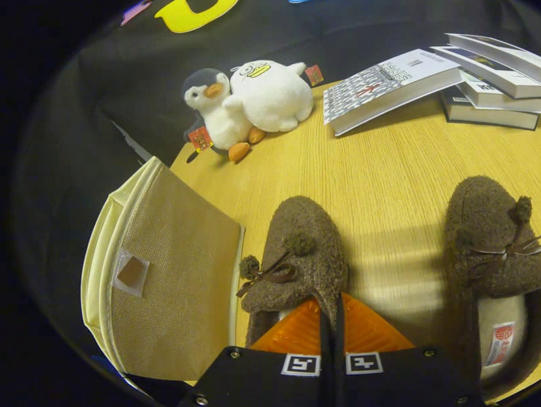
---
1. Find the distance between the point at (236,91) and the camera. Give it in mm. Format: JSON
{"value_mm": 391}
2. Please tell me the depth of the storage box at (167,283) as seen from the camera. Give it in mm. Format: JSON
{"value_mm": 194}
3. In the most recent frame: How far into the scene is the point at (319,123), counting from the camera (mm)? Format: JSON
{"value_mm": 393}
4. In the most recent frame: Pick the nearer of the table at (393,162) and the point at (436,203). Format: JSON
{"value": "point at (436,203)"}
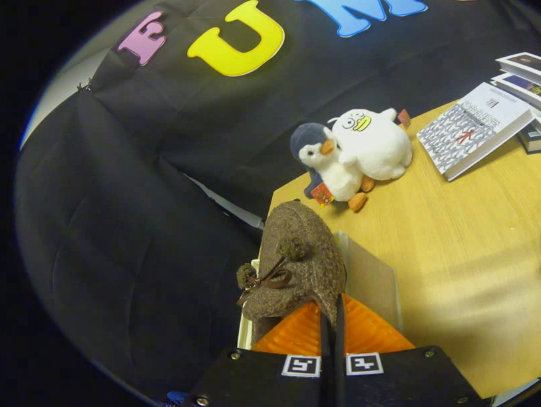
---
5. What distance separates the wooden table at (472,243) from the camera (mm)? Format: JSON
{"value_mm": 231}
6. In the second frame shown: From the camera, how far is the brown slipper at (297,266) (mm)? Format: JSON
{"value_mm": 145}
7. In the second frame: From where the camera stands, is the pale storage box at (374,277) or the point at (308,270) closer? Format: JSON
{"value": "point at (308,270)"}
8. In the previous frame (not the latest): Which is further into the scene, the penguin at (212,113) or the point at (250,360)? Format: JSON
{"value": "penguin at (212,113)"}
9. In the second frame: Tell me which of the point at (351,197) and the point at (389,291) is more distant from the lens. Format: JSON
{"value": "point at (351,197)"}
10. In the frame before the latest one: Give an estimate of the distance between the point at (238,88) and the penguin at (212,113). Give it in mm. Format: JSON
{"value_mm": 74}
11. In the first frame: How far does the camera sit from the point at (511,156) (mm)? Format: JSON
{"value_mm": 143}
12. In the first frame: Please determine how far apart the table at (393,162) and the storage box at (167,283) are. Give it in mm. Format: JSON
{"value_mm": 320}
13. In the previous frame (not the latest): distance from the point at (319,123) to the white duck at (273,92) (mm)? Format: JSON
{"value_mm": 115}
